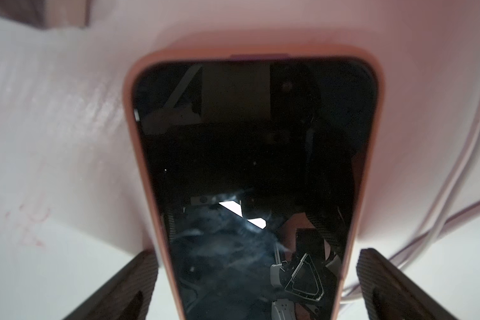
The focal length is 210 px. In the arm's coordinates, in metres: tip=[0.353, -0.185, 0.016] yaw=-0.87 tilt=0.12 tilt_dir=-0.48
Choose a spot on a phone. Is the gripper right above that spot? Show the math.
Phone: at (255, 147)
Where the gripper would land: (257, 259)
Offset right in the picture ≈ -0.001 m
Offset up in the picture ≈ 0.052 m
Picture right, in the arm's axes = (cos(yaw), sin(yaw)) = (cos(-0.87), sin(-0.87)) = (0.645, -0.764)
Picture up, in the arm's axes = (-sin(yaw), cos(yaw)) = (0.764, 0.645)
Move = offset right × picture right + offset up × picture up = -0.001 × (0.645, -0.764) + 0.052 × (0.764, 0.645) = (0.039, 0.034) m
Goal = tip + move = (0.353, -0.185) + (0.039, 0.034) = (0.392, -0.151) m
Length of the move = √(0.039² + 0.034²) = 0.052 m
Lined up (within 0.02 m)? 0.052 ≥ 0.02, so no
